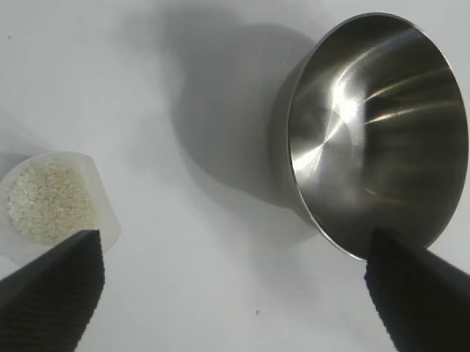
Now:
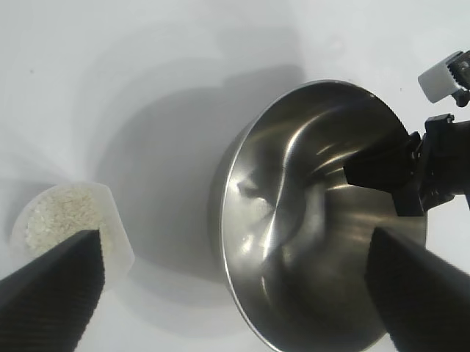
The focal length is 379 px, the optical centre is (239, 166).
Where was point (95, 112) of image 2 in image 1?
[78, 82]
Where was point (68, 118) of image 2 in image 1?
[50, 88]
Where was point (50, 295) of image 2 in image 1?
on the gripper
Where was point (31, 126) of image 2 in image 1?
[12, 96]
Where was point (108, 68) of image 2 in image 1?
[91, 36]
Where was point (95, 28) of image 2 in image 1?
out of view
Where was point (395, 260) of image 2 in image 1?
on the gripper
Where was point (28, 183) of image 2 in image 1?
[10, 156]
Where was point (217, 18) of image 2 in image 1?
out of view
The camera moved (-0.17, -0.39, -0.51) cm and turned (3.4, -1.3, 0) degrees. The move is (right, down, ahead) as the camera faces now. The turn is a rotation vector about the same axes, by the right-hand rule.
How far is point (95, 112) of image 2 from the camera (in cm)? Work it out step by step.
Same point in image 1: (78, 82)
Lens distortion: small
Corrected for the turn = (78, 82) rotated by (-3.4, 1.3, 0) degrees = (90, 106)
Disparity in y = 106 - 112 = -6 px, too small to triangulate
Estimated depth ≈ 31.3 cm
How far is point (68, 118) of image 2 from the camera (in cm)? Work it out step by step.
Same point in image 1: (50, 88)
Lens distortion: small
Corrected for the turn = (50, 88) rotated by (-3.4, 1.3, 0) degrees = (62, 112)
Disparity in x = 62 - 68 = -6 px, too small to triangulate
Estimated depth ≈ 30.6 cm
